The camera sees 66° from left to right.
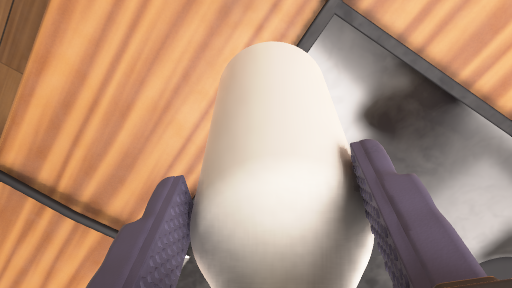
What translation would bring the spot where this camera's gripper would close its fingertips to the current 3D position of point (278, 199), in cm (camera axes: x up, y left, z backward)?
(-0.3, -0.1, 3.2)

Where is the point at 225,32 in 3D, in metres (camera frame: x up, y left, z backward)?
(0.150, 0.041, -0.530)

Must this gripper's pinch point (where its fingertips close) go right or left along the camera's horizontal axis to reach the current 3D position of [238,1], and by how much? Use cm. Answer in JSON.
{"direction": "left", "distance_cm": 2.8}

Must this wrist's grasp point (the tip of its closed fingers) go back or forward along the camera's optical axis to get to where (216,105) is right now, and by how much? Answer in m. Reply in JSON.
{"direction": "forward", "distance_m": 0.050}

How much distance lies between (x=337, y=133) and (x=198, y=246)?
71 mm

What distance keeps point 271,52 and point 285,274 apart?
13.8cm

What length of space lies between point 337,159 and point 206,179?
0.047m

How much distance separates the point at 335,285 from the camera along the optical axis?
0.114 m

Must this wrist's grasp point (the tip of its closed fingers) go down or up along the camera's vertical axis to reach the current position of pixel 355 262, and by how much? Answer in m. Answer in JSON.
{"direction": "down", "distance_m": 0.023}

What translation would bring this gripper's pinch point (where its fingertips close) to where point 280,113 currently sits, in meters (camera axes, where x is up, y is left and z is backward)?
(0.026, -0.004, -0.003)

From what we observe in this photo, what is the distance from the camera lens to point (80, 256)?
0.731 meters

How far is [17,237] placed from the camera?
2.344 ft

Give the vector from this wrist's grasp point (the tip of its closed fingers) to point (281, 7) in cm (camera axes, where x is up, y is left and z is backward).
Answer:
(19.2, -2.8, -36.0)

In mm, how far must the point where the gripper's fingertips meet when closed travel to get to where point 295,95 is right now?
42

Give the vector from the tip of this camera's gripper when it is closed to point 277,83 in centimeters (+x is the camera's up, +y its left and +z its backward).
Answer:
(4.2, -0.5, -2.9)

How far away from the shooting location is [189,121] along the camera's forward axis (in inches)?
23.37

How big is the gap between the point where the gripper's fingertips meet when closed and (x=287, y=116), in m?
0.026

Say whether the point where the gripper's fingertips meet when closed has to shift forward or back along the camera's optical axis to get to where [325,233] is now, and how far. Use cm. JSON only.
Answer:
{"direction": "back", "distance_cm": 3.5}

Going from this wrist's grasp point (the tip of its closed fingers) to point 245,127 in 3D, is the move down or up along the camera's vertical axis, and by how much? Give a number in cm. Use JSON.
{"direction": "up", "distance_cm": 2.1}

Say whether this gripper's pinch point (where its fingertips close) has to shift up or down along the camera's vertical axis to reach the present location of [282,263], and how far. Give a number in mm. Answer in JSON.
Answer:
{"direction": "down", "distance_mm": 19}
